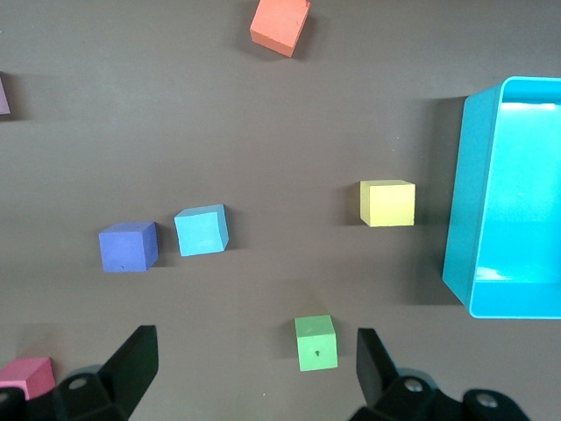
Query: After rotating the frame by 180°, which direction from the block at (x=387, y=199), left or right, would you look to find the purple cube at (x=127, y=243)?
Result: Right
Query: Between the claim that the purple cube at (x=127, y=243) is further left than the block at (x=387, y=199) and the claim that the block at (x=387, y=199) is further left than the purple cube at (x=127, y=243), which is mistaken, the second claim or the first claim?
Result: The second claim
